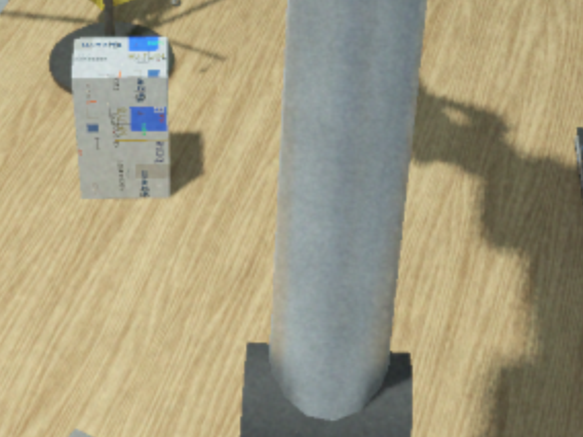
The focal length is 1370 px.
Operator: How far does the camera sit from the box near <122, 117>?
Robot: 1.36 m.
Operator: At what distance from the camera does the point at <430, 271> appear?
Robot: 1.37 m.
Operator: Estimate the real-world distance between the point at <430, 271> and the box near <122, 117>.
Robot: 0.34 m.
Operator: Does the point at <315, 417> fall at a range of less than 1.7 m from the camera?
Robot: Yes.
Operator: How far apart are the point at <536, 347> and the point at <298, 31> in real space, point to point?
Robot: 0.59 m.
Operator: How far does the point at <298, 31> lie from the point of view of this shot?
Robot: 0.80 m.
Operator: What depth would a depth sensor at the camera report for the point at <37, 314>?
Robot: 1.30 m.
